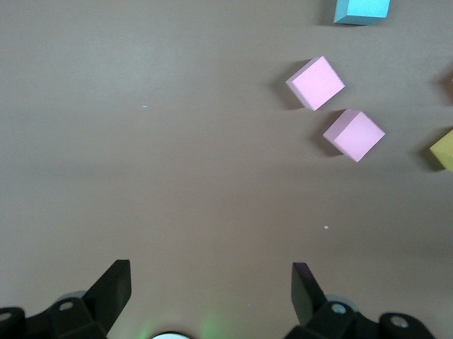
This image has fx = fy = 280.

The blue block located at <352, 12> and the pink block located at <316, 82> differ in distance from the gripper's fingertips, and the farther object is the blue block.
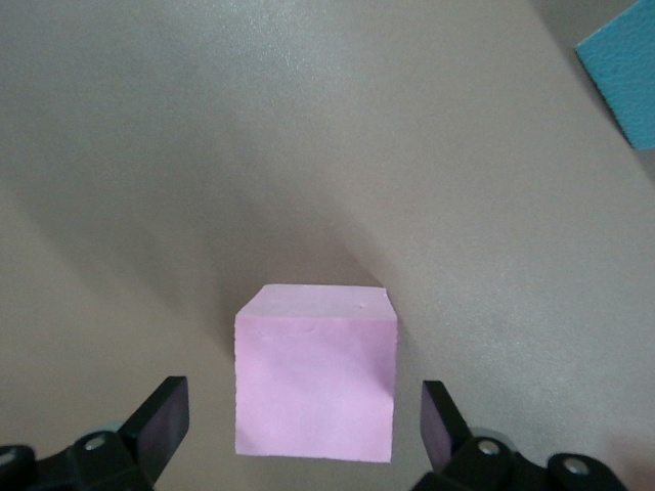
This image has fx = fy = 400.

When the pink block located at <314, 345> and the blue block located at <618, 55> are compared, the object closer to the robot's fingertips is the pink block.
